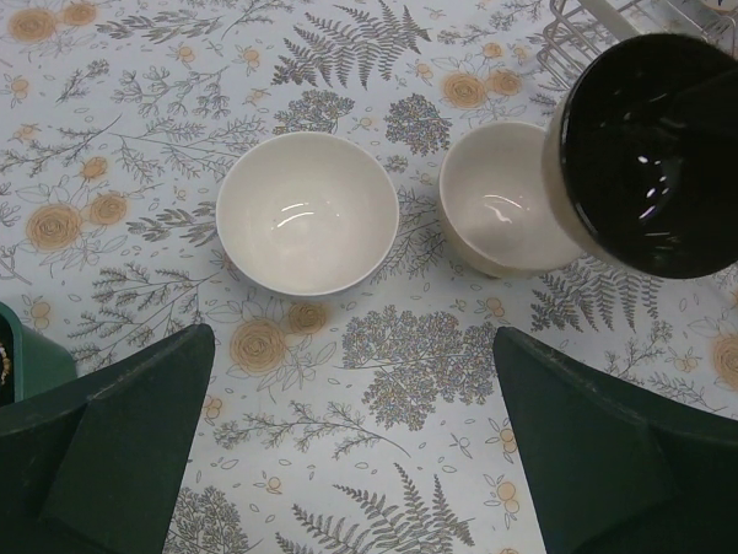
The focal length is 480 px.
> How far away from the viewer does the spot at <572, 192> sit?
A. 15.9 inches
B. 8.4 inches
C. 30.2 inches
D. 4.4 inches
B.
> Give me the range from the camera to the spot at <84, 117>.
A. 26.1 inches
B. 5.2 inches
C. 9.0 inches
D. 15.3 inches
D.
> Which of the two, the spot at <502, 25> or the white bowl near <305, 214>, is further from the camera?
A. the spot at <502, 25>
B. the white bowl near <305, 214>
A.
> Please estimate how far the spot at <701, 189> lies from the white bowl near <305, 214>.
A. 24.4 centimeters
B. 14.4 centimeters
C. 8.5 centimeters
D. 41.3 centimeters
A.
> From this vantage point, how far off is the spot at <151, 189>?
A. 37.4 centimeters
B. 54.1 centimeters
A.
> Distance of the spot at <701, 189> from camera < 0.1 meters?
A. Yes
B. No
B.
